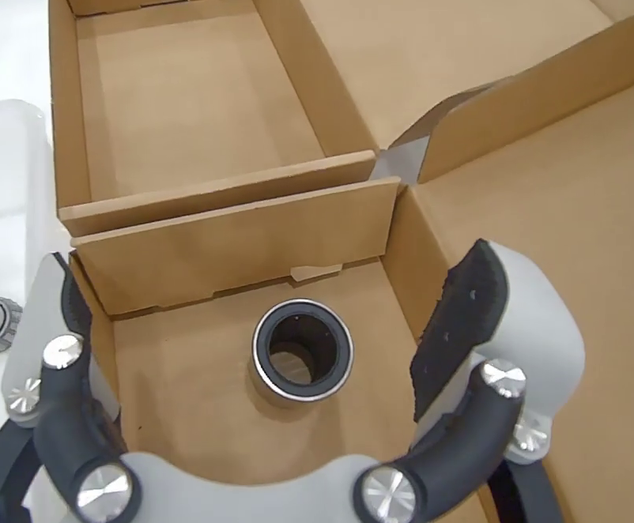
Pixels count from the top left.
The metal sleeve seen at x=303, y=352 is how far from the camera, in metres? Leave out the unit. 0.25
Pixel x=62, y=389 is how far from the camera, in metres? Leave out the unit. 0.07
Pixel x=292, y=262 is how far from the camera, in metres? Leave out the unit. 0.26
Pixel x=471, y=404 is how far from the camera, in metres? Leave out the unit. 0.08
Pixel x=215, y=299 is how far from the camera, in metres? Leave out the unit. 0.26
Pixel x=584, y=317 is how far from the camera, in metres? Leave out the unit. 0.20
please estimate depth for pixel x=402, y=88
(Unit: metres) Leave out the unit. 0.27
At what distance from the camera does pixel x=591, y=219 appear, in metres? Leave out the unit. 0.20
